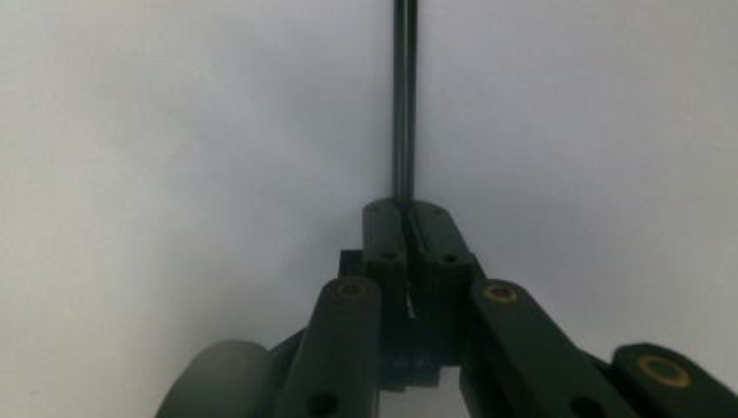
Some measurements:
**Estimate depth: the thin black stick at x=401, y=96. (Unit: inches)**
3.9

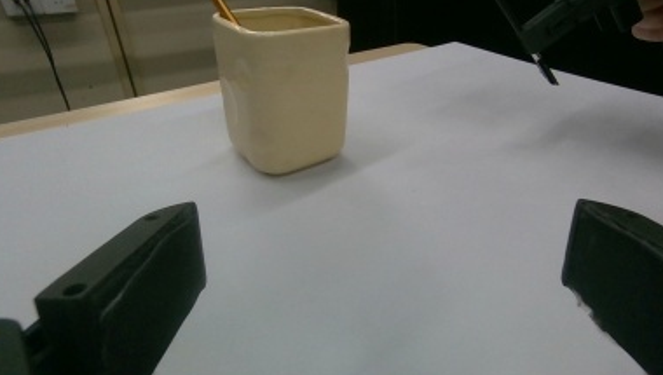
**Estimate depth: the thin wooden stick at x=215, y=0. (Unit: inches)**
10.8

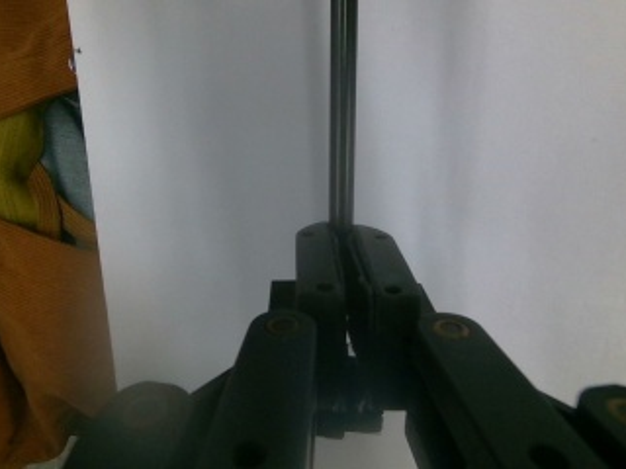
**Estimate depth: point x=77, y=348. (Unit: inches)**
9.0

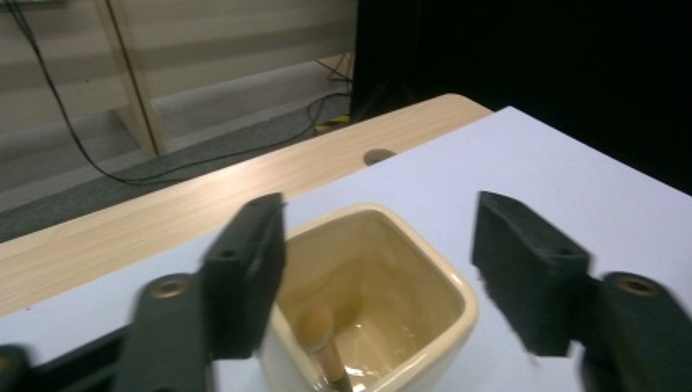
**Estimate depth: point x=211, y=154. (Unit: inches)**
56.9

